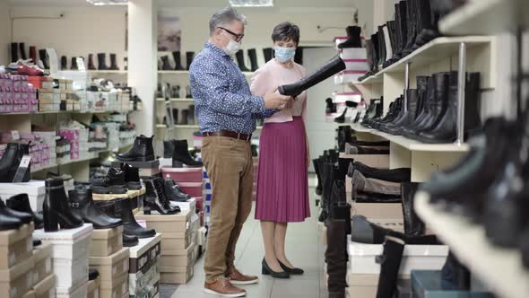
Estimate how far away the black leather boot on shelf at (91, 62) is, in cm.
1235.2
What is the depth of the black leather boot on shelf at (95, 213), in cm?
364.3
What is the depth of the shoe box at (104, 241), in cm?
360.0
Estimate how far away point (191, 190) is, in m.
6.086
